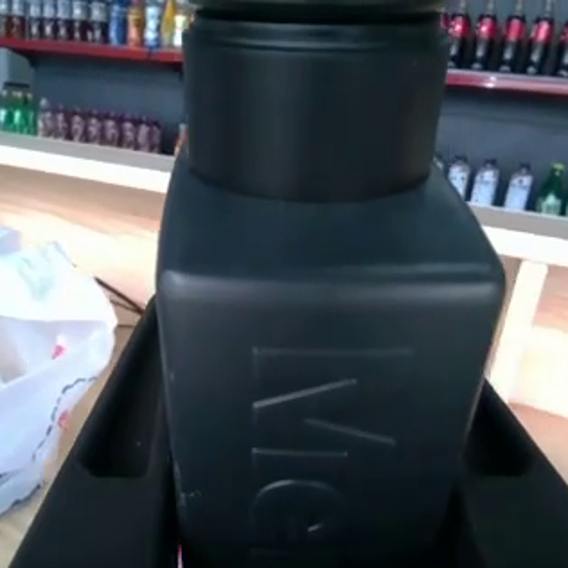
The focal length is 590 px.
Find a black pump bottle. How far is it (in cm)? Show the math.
Location: (331, 266)
Edge pixels: (159, 293), (502, 293)
Size in pixels = 502 − 159 = 343 px
Actual size ≈ 3.5 cm
Depth = focal length × actual size ÷ size in pixels = 590 × 3.5 ÷ 343 = 6.0 cm
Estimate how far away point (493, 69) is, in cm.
164.1
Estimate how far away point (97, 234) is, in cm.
65.7
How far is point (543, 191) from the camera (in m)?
1.73
